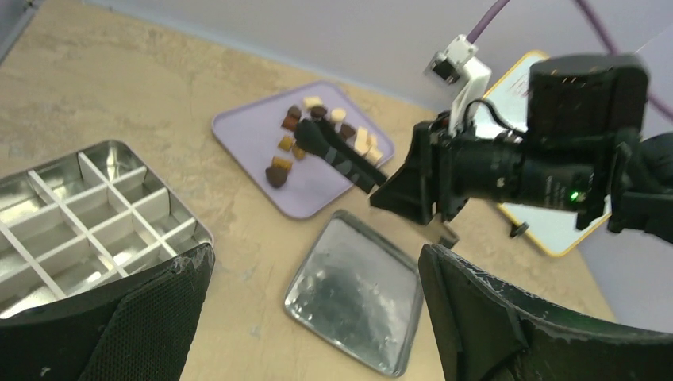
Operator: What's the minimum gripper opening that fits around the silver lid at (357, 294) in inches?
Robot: 8 inches
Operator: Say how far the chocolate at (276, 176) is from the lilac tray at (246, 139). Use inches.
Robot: 4 inches
